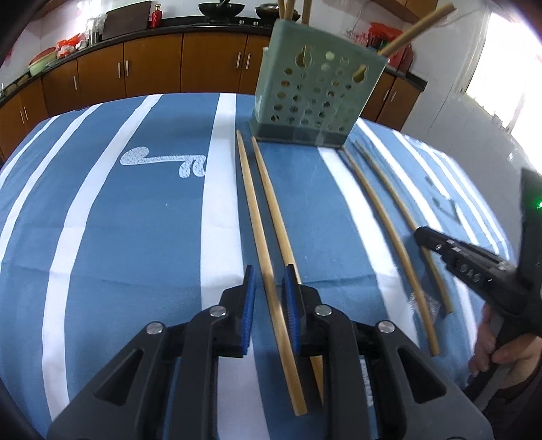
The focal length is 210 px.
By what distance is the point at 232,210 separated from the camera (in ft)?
0.529

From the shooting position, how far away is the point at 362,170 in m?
0.243

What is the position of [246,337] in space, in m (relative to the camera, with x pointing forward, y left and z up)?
(0.072, 0.009, -0.046)

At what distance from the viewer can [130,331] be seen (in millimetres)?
90

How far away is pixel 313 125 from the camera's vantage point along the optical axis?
8.91 inches

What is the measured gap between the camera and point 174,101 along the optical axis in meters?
0.268

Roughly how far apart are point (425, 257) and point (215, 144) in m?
0.261

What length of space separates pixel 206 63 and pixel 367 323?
1.377 metres

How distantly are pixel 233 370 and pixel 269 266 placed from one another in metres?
0.072

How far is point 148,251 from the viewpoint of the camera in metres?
0.125

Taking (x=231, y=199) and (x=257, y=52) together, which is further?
(x=257, y=52)

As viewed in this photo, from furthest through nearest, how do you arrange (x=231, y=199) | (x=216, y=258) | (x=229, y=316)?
1. (x=231, y=199)
2. (x=216, y=258)
3. (x=229, y=316)

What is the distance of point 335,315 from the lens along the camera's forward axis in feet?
0.241

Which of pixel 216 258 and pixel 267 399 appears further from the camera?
pixel 216 258

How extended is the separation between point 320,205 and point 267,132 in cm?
10.8

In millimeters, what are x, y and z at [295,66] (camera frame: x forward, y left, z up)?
(160, -25, 150)

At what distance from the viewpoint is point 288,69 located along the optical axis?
16.3 centimetres

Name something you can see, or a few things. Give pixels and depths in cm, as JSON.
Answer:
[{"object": "green perforated utensil holder", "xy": [317, 90], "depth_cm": 18.7}]
